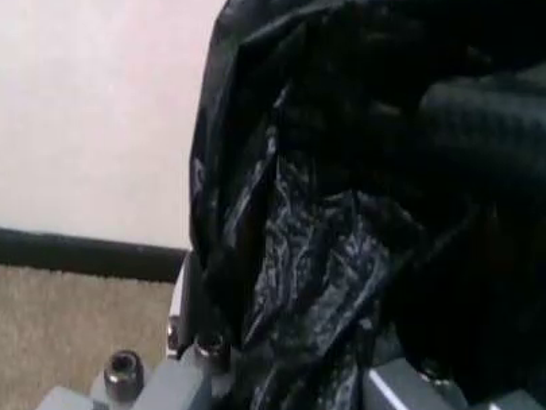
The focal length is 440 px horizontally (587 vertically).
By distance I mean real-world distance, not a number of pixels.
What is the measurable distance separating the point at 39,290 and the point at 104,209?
12.7 centimetres

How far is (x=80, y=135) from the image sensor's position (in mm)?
480

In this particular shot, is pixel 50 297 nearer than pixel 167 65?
No

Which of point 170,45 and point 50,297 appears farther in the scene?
point 50,297

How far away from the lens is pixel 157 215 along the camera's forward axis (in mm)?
584

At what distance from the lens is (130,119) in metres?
0.490

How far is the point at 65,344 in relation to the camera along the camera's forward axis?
1.725ft

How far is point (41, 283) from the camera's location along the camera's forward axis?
557 millimetres

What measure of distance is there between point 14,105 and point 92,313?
0.236 m

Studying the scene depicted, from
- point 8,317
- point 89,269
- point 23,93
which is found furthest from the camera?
point 89,269

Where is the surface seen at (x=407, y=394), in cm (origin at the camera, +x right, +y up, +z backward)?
(2.4, -2.6, -8.2)

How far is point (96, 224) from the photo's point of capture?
1.847ft

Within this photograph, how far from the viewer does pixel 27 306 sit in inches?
20.88

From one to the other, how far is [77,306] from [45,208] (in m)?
0.113

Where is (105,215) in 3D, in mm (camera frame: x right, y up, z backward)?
(-224, -10, -558)

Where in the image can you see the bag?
(308, 317)

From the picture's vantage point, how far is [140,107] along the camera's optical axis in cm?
48.5

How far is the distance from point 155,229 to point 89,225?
3.58 inches
